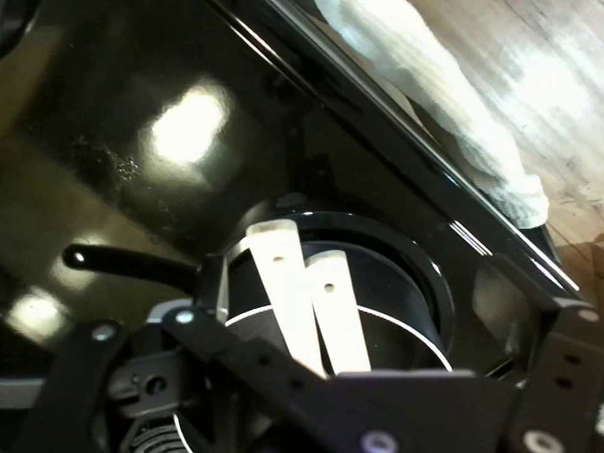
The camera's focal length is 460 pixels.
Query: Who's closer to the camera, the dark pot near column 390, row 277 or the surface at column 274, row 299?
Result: The surface at column 274, row 299 is closest.
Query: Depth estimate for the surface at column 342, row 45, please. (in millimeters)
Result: The surface at column 342, row 45 sits about 432 millimeters away.
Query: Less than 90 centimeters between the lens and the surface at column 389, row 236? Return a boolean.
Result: true
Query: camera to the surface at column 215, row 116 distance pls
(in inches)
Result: 13.7 inches.
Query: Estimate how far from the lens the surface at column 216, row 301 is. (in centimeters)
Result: I'd estimate 12.6 centimeters.
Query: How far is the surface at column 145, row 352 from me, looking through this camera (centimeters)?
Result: About 10.8 centimeters.
